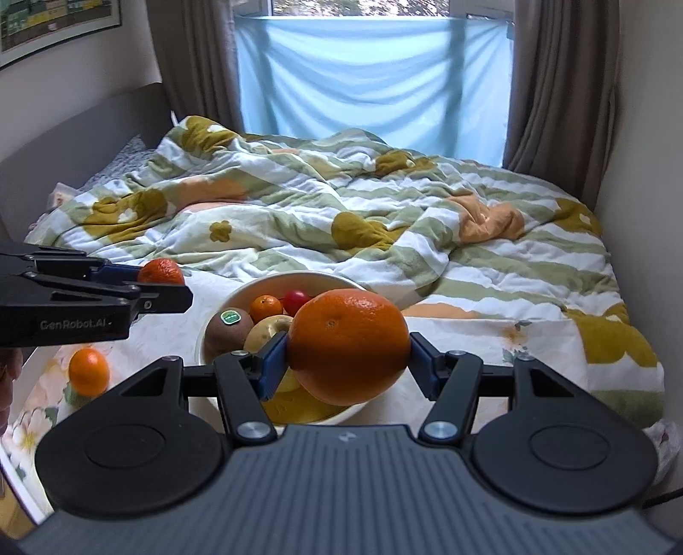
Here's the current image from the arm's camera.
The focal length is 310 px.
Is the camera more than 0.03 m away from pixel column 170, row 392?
Yes
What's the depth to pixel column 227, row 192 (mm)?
898 mm from the camera.
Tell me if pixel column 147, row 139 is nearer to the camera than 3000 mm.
Yes
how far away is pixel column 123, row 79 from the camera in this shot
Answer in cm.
Depth: 108.0 cm.
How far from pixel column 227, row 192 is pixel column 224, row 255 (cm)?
It comes to 25.8 cm.
